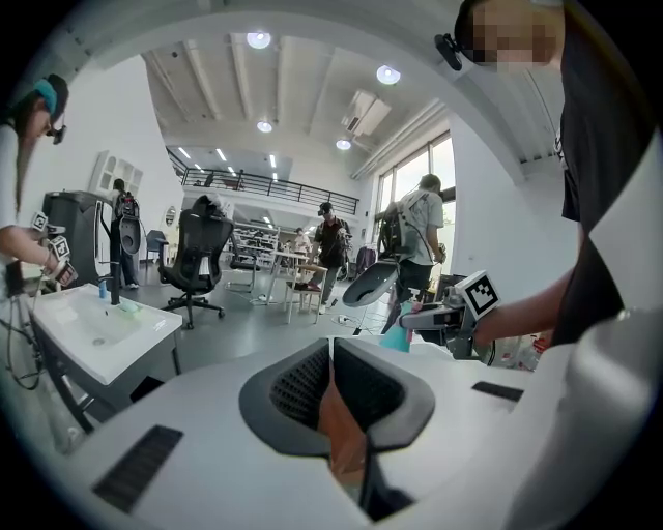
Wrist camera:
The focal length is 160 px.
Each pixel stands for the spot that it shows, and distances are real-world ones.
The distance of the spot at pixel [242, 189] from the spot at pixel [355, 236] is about 539cm.
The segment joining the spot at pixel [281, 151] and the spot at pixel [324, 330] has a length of 727cm.
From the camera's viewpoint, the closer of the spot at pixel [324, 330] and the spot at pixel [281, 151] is the spot at pixel [324, 330].
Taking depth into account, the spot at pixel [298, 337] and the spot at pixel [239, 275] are 303cm apart.
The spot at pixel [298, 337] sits 148cm from the camera.
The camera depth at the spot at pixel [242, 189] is 594cm.
